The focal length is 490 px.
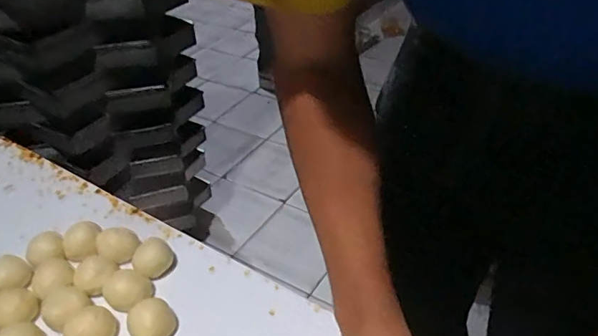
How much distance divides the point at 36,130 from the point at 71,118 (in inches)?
3.11

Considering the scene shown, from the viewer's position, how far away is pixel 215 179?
6.115 ft

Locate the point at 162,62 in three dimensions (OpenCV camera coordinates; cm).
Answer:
(-34.2, -26.5, 122.1)

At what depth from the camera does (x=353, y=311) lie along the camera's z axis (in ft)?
1.396

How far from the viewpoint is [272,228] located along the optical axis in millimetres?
1596

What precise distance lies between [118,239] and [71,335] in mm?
118

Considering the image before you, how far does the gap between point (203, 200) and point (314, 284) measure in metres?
0.546

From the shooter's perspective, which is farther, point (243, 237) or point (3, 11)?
point (243, 237)

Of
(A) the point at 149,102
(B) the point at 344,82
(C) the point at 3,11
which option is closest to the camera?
(B) the point at 344,82

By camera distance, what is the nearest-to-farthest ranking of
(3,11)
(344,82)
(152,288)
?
(344,82), (152,288), (3,11)

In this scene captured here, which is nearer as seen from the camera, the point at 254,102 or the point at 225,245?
the point at 225,245

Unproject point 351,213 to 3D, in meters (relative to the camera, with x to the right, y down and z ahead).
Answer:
(0.046, 0.039, 0.423)

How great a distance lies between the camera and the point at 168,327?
19.48 inches

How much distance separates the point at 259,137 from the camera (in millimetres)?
2056

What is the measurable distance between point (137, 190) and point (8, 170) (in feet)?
2.013

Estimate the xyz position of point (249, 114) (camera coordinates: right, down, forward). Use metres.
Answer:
(-0.223, -0.239, 2.197)

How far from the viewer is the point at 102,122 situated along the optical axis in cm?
116.0

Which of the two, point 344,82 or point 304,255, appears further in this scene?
point 304,255

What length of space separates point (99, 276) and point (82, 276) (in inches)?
0.69

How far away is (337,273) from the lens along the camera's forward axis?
439 millimetres

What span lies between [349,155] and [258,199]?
4.383ft

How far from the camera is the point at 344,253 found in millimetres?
431

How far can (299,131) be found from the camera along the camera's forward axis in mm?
440
